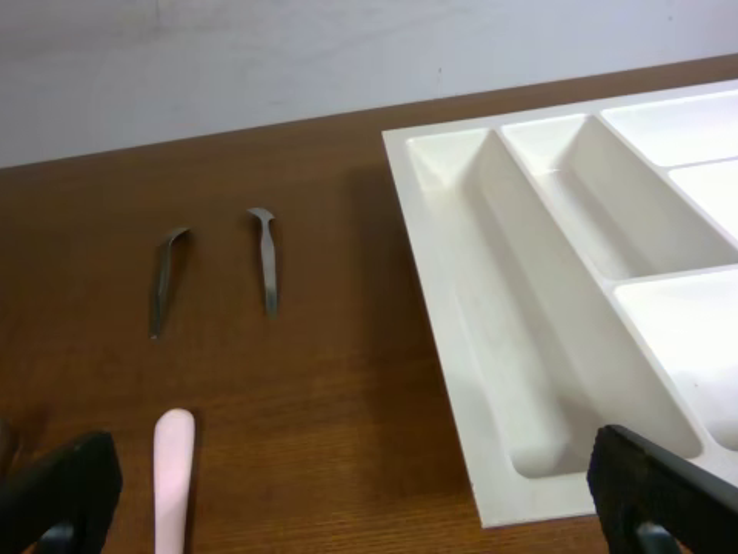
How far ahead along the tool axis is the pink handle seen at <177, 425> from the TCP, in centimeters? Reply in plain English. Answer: Depth-wise, along the approach, the pink handle seen at <177, 425> lies in front of the fingers by 14.0 cm.
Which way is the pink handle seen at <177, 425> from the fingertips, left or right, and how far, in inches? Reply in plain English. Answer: To line the gripper up with the pink handle seen at <177, 425>, it needs to move 3.9 in left.
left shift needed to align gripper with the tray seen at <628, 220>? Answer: Nope
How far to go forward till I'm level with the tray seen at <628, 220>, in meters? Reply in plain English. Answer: For the fingertips to be even with the tray seen at <628, 220>, the arm must advance 0.269 m.
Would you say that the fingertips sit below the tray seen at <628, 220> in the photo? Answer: Yep.
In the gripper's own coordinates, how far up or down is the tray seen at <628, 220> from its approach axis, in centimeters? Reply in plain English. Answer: For the arm to point straight at the tray seen at <628, 220>, its up/down shift in the gripper's own frame is 4.8 cm down.
